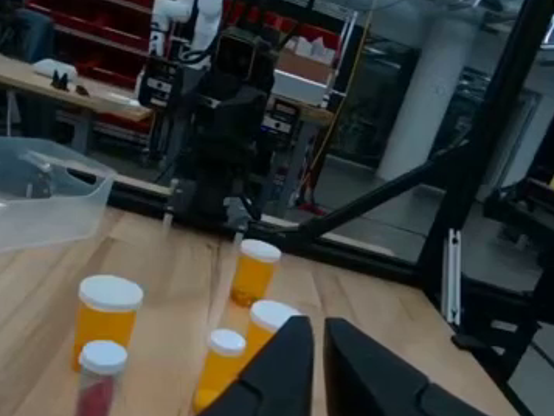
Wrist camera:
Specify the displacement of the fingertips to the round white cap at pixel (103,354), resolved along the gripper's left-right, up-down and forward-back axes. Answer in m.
0.115 to the left, then 0.103 down, then 0.167 forward
